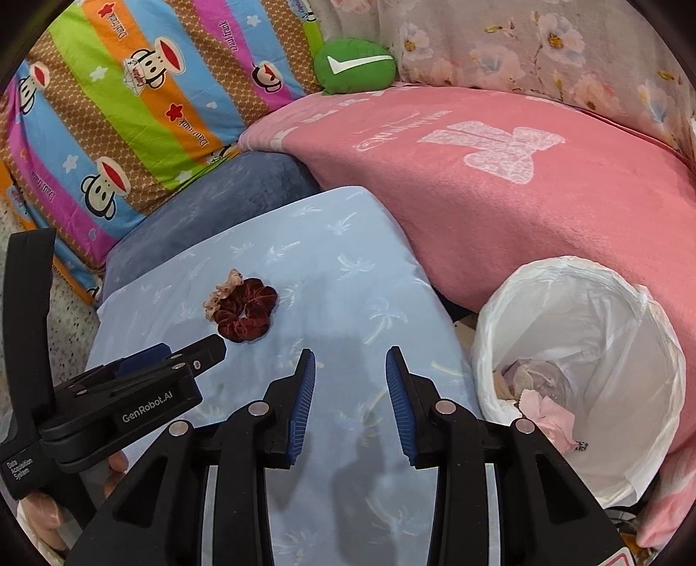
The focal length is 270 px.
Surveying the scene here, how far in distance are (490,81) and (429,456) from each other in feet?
3.47

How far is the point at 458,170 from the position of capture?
322 millimetres

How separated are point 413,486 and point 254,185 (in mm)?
730

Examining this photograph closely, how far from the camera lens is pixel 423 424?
0.242 feet

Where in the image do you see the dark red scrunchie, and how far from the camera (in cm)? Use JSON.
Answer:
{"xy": [248, 311], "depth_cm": 27.3}

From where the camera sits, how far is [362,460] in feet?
0.58

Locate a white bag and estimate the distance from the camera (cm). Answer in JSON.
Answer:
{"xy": [566, 266], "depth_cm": 21.3}

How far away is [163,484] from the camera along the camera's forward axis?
4.3 cm

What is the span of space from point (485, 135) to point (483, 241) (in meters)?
0.23

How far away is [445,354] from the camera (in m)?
0.22

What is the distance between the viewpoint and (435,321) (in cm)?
24.2

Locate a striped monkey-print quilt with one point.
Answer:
[131,109]

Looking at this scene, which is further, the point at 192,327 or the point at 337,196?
the point at 337,196

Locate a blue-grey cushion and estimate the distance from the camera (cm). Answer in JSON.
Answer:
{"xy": [226, 196], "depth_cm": 64.2}

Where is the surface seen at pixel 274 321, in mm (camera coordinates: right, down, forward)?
(-83, 32, 289)

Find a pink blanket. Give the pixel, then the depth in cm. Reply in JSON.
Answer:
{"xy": [522, 196], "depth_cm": 26.4}

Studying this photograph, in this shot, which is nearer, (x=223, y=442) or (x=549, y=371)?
(x=223, y=442)

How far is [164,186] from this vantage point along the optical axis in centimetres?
75.6

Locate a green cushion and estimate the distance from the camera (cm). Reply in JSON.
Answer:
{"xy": [355, 65], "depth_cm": 82.3}

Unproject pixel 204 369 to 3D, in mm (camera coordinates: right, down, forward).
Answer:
(-86, 45, 137)

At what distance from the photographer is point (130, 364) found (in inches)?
5.82

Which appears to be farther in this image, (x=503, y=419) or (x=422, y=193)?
(x=422, y=193)

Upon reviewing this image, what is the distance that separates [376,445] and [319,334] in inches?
4.80
